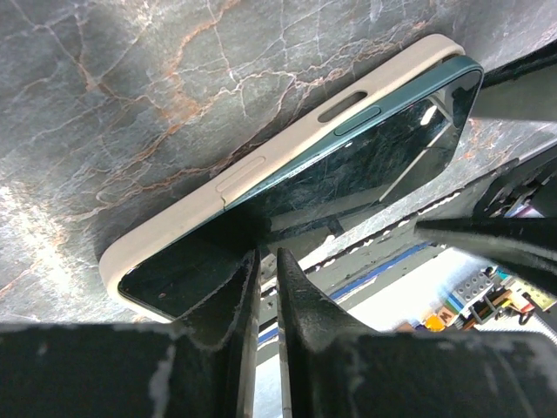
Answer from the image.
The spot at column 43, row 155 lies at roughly 0.087 metres from the camera.
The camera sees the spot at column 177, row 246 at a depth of 0.120 metres.
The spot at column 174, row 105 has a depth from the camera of 0.097 metres.
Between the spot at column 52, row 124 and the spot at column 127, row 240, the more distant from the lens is the spot at column 127, row 240.
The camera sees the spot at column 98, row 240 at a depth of 0.116 metres.
